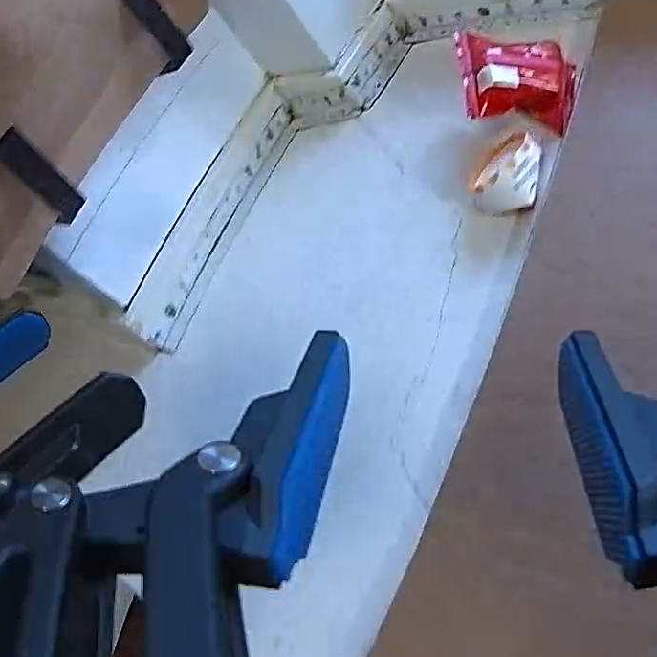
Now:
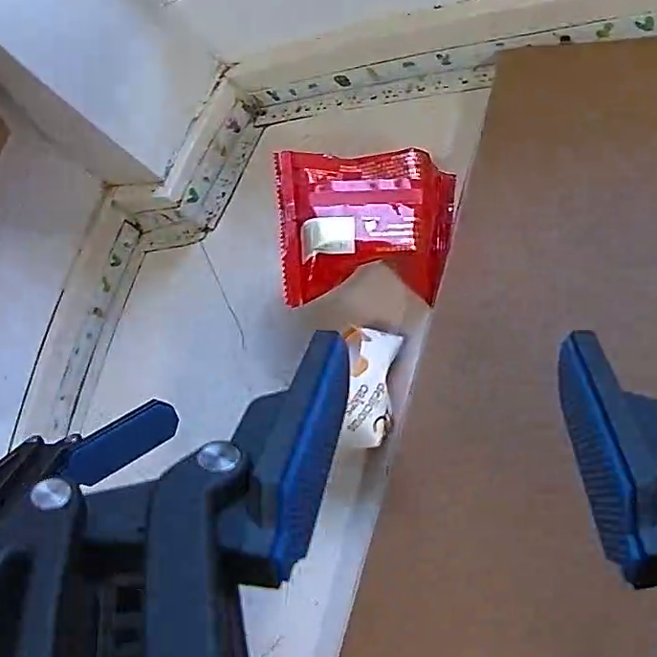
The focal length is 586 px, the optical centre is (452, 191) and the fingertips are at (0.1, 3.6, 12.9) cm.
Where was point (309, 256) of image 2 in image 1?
[485, 89]
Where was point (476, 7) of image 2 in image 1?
out of view
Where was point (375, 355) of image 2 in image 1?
[530, 152]
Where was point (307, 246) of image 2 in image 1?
[483, 83]
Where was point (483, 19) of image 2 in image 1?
out of view
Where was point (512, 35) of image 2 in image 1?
out of view
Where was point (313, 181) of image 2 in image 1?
[483, 49]
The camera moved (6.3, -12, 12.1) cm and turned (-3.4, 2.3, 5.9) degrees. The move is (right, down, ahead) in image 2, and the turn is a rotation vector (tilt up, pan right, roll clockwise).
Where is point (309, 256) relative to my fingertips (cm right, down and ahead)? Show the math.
Match in image 1: (485, 89)
Lens distortion: small
With the camera's turn undone = (485, 89) rotated by (3.4, -2.3, -5.9) degrees = (449, 51)
Disparity in y = 51 - 256 = -205 px
Pixels from centre = 51 - 191 = -140 px
Depth = (focal length * move down - pixels from centre * move ahead) / disparity = (586 * (-12) - (-140) * 12.1) / (-205) = (-7032 - (-1694)) / (-205) = -5338 / (-205) = 26.0 cm
Right of the camera ≈ -6.5 cm
Down from the camera ≈ 3.0 cm
Offset = (right, down, depth) - fingertips = (-6.5, 3.0, 26.0) - (0.1, 3.6, 12.9) = (-6.6, -0.6, 13.1) cm
Between the fingers? no
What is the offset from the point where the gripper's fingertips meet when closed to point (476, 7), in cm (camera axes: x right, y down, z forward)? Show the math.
Match in image 1: out of view, so can't triangulate
Depth ≈ 31.6 cm
Right of the camera ≈ 1.3 cm
Down from the camera ≈ -10.3 cm
Offset = (right, down, depth) - fingertips = (1.3, -10.3, 31.6) - (0.1, 3.6, 12.9) = (1.2, -13.9, 18.7) cm
Between the fingers? no
